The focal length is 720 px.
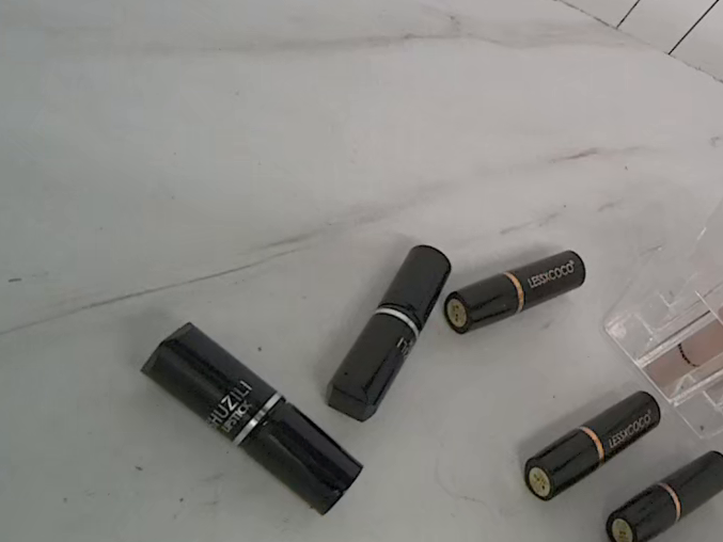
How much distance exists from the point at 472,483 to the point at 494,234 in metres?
0.124

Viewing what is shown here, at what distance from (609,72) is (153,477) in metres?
0.375

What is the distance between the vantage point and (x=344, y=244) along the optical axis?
337mm

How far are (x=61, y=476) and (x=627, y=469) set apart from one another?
0.745 ft

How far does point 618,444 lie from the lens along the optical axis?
12.83 inches

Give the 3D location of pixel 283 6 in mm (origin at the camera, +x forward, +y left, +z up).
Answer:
(389, 33, 122)

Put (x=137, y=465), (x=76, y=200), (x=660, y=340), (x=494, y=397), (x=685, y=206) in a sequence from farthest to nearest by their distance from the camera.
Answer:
(x=685, y=206)
(x=660, y=340)
(x=494, y=397)
(x=76, y=200)
(x=137, y=465)

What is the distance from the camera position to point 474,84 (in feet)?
1.391

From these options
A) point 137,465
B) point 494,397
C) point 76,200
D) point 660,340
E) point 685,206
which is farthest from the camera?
point 685,206

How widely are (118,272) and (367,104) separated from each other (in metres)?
0.143

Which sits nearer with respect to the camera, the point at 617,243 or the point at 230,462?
the point at 230,462

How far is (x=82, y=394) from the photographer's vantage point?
0.274 metres

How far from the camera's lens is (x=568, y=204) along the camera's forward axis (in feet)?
1.343

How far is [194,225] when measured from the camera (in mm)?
315

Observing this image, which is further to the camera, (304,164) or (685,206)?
(685,206)

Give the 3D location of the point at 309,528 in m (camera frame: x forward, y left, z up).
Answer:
(0.277, 0.014, -0.085)

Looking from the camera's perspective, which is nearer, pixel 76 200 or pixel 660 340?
pixel 76 200

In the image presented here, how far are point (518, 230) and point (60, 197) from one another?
196 millimetres

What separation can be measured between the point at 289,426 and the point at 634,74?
366 mm

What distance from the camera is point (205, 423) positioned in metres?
0.282

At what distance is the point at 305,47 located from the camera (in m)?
0.381

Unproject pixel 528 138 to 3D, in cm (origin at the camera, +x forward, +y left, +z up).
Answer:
(42.1, -9.8, 7.4)

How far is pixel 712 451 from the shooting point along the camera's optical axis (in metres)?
0.350
